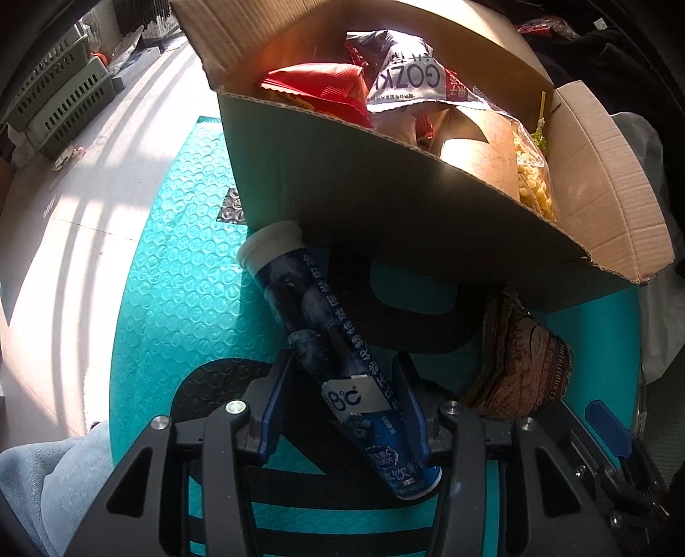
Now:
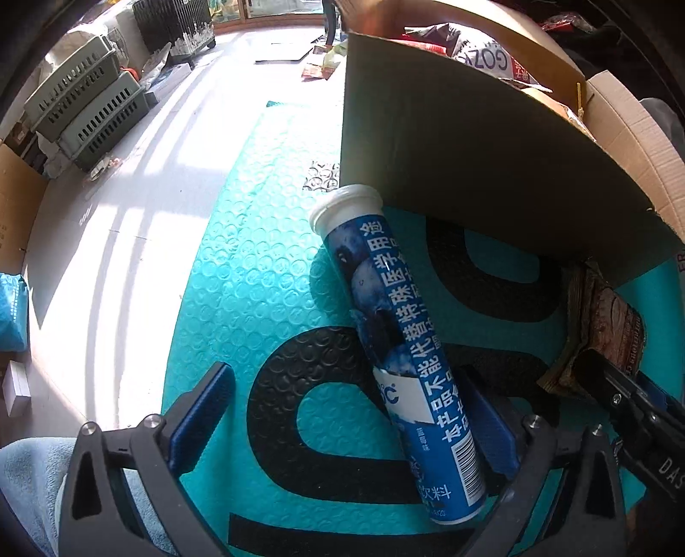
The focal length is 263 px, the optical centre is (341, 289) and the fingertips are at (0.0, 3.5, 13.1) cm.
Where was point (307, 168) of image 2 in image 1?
[223, 196]
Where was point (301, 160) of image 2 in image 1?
[218, 187]
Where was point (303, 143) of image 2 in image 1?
[223, 167]
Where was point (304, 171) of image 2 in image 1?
[220, 199]
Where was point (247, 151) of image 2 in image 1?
[172, 177]
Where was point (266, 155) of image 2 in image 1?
[188, 181]
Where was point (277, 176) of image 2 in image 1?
[195, 205]
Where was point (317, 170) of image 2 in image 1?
[231, 198]
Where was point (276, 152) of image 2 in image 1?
[197, 177]
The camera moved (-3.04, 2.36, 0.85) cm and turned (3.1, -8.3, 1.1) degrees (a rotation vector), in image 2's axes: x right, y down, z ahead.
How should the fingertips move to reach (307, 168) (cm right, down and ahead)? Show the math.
Match in image 1: (223, 196)
Lens distortion: large, but it has little effect on this depth
With the camera's turn undone = (223, 196) rotated by (-3.1, 8.3, -1.1) degrees = (266, 218)
Shift in y = 218 - 168 = 50 px
Pixels from centre = 218 - 289 = -71 px
Depth = (focal length × move down - pixels from centre × move ahead) / shift = (263 × 2.36 - (-71) × 0.85) / 50 = (620.68 - (-60.35)) / 50 = 681.03 / 50 = 13.6 cm
Right of the camera ≈ -2.0 cm
Down from the camera ≈ -6.8 cm
Offset = (right, down, depth) - fingertips = (-2.0, -6.8, 13.6) - (0.0, 3.5, 13.1) = (-2.0, -10.3, 0.5) cm
Is that point where the fingertips would close? no
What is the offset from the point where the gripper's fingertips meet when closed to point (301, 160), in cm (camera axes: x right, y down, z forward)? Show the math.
Match in image 1: (218, 187)
Lens distortion: large, but it has little effect on this depth
With the camera's turn undone = (218, 187) rotated by (-3.1, 8.3, -1.1) degrees = (262, 210)
Shift in y = 210 - 160 = 50 px
Pixels from centre = 210 - 289 = -79 px
Depth = (focal length × move down - pixels from centre × move ahead) / shift = (263 × 2.36 - (-79) × 0.85) / 50 = (620.68 - (-67.15)) / 50 = 687.83 / 50 = 13.8 cm
Right of the camera ≈ -2.4 cm
Down from the camera ≈ -7.5 cm
Offset = (right, down, depth) - fingertips = (-2.4, -7.5, 13.8) - (0.0, 3.5, 13.1) = (-2.4, -11.0, 0.7) cm
Is that point where the fingertips would close? no
